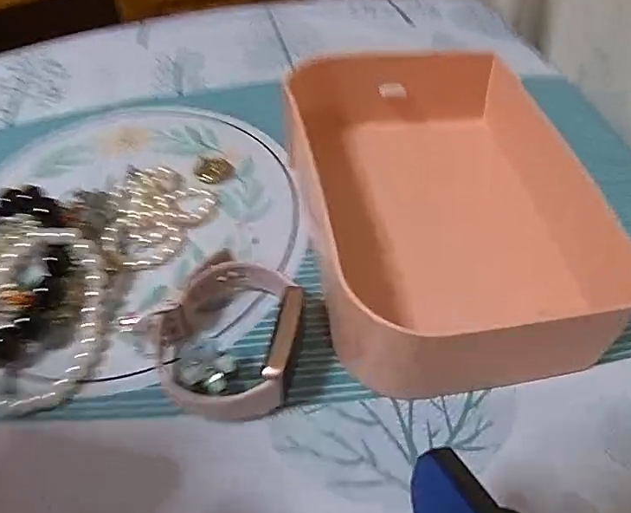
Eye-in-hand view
Relative to the camera, the spot at (341, 87) sits at a depth of 29.4 centimetres.
The depth offset of the spot at (89, 36) relative to the spot at (222, 393) is 22.0 centimetres.
In this image, the depth of the spot at (402, 12) is roughly 43.2 centimetres.
In camera coordinates, the spot at (80, 211) has a depth of 25.0 centimetres.
The camera is separated from the spot at (340, 149) by 29.1 centimetres.
The distance from the spot at (222, 393) to the spot at (341, 87) is 18.7 centimetres.
